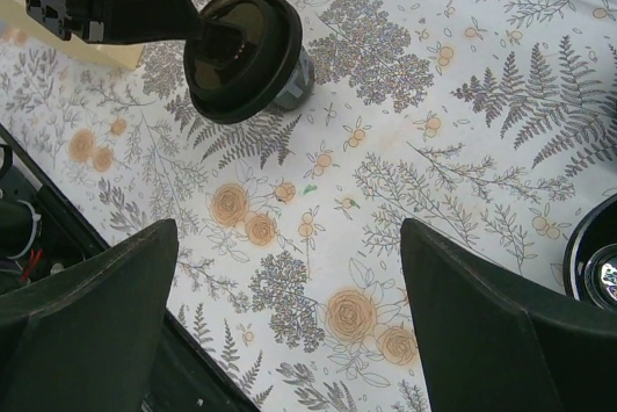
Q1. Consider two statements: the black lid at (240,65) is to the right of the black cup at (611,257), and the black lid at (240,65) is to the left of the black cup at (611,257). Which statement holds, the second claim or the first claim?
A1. The second claim.

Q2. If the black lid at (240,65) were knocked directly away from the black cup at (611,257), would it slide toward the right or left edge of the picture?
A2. Left.

